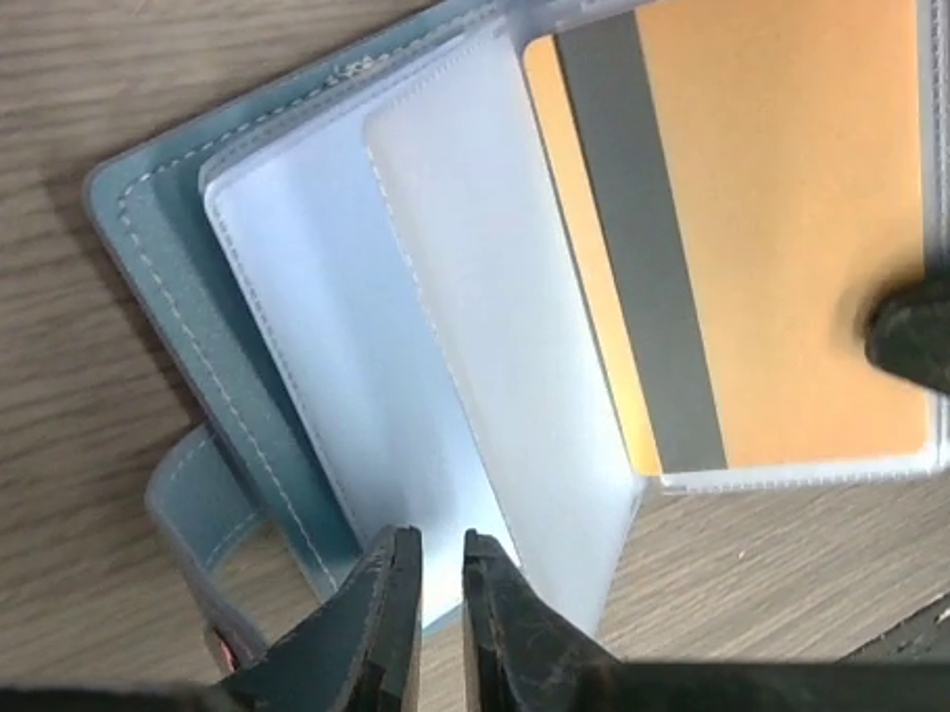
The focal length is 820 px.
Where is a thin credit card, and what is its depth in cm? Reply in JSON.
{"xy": [731, 124], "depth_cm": 12.6}
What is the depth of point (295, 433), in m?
0.134
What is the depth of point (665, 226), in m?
0.140
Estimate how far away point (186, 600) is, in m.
0.140
